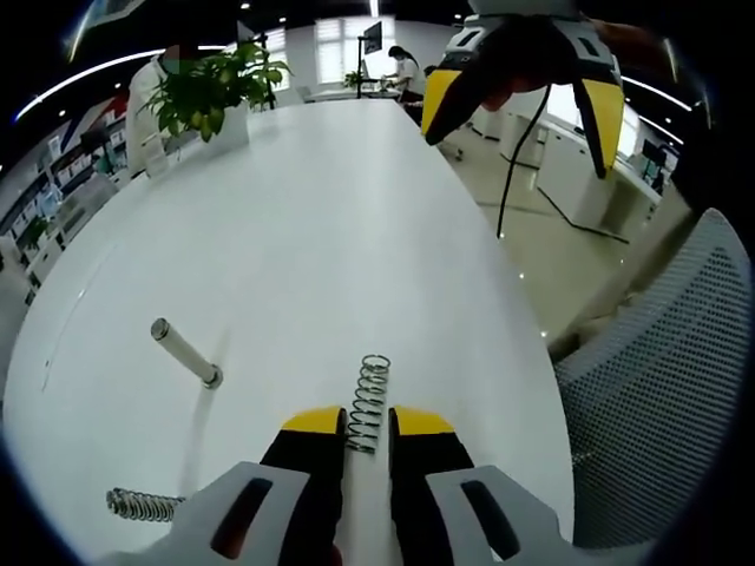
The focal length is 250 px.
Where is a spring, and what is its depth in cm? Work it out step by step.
Pixel: (366, 418)
Edge pixels: (352, 400), (383, 405)
Size in the image = √((383 - 352)² + (405 - 400)²) = 31 px
Actual size ≈ 1.6 cm
Depth = focal length × actual size / size in the image = 250 × 1.6 / 31 = 12.9 cm
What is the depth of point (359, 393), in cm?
12.9
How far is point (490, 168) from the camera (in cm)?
247.9
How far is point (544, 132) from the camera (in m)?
2.383
